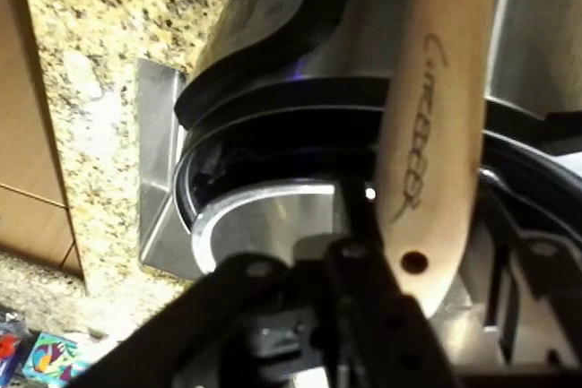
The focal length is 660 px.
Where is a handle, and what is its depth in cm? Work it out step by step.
Position in the image: (434, 107)
Endpoints: (396, 67), (485, 80)
Size in pixels = √((485 - 396)² + (80 - 67)²) = 90 px
True size ≈ 2.1 cm
Distance = focal length · true size / size in pixels = 660 · 2.1 / 90 = 15.4 cm
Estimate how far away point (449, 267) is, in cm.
15.1
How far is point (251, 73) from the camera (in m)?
0.28
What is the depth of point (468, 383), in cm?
9.5
